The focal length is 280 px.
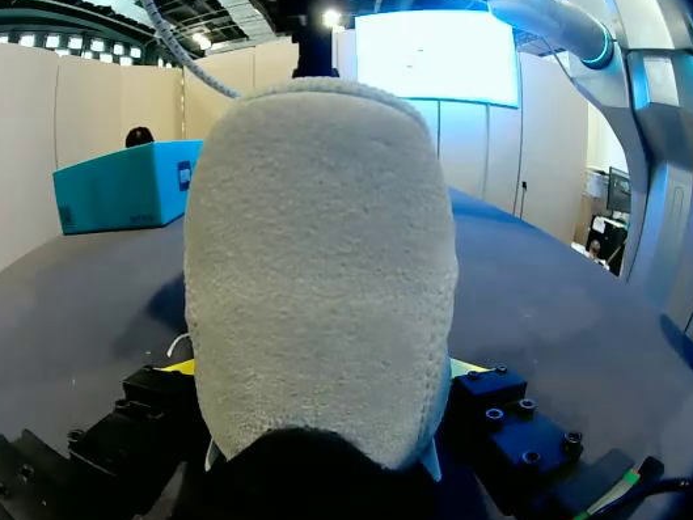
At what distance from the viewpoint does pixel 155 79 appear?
69.77 inches

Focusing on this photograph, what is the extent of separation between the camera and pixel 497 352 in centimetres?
15.1

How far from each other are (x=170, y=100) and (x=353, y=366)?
10.290 ft

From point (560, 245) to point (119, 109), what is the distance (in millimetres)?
2859

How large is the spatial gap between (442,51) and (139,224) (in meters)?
1.78

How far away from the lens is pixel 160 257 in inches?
10.70

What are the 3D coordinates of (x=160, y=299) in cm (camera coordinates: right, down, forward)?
(-15.6, 3.5, 19.5)

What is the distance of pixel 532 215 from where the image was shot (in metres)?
2.15

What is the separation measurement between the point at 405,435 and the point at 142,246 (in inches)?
15.08

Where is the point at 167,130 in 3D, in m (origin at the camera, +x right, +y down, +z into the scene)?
(-1.782, -1.298, 2.127)

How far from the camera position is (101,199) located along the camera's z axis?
0.34 metres

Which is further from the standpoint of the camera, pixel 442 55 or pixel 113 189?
pixel 442 55

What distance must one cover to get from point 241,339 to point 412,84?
1850mm

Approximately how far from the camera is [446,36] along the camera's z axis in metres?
1.20

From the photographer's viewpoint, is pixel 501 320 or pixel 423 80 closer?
pixel 501 320

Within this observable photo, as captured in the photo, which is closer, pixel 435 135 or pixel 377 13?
pixel 377 13

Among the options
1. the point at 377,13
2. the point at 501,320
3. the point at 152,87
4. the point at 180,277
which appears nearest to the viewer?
the point at 501,320

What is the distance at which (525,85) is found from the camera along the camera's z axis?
67.45 inches

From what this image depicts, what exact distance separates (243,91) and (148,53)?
123.26 inches

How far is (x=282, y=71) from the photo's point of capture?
1.98 m

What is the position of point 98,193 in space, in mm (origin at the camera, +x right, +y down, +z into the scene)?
(-437, -115, 334)

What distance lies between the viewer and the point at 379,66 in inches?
58.90

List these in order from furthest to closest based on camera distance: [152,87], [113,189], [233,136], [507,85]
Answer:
[152,87], [507,85], [113,189], [233,136]
